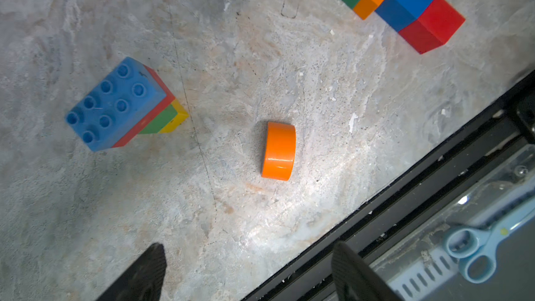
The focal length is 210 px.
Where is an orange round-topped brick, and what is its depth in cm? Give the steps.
Pixel: (281, 139)
Opposite edges: (265, 149), (295, 153)
Size in the image = √((295 − 265)² + (153 − 149)²) = 30 px
True size ≈ 3.2 cm
Depth = focal length × true size ÷ size in the image = 210 × 3.2 ÷ 30 = 22.4 cm
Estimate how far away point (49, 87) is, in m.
0.271
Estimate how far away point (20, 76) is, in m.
0.272
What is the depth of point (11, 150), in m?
0.276
